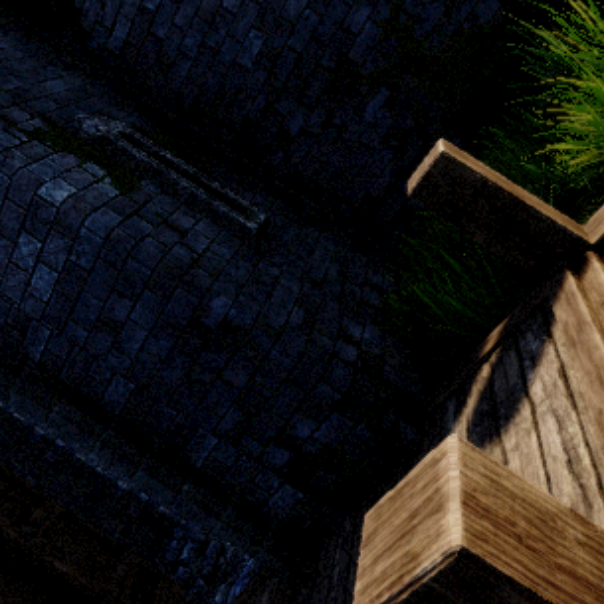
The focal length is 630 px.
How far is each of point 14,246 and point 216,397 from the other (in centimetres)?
176

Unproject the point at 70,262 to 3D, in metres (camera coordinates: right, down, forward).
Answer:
(-1.59, -0.27, 4.14)

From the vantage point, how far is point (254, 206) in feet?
19.1

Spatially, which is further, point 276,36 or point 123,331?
point 276,36

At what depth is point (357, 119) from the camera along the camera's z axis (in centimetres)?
641

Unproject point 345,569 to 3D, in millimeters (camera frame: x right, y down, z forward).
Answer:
(248, 1687, 4116)

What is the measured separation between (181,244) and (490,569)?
3529 millimetres

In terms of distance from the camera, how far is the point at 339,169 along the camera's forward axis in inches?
262

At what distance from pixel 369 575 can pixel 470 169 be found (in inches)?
115

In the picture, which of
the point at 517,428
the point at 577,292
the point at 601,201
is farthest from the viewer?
the point at 601,201

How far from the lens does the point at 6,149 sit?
4051 millimetres

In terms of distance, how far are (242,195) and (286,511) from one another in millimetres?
2965

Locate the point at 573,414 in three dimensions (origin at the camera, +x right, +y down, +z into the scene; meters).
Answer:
(1.16, 0.49, 2.98)

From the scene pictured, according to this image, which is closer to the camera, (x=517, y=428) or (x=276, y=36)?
(x=517, y=428)

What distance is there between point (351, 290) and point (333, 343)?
141cm

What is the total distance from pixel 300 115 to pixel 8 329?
142 inches

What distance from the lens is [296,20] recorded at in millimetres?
6096

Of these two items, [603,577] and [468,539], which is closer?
[468,539]

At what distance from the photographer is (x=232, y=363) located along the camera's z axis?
4.25 metres

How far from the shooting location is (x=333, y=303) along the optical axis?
4934mm

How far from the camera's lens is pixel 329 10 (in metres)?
6.01

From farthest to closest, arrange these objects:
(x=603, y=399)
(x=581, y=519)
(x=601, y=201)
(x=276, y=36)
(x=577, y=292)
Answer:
(x=276, y=36) → (x=601, y=201) → (x=577, y=292) → (x=603, y=399) → (x=581, y=519)

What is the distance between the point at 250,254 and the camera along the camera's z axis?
15.8 feet
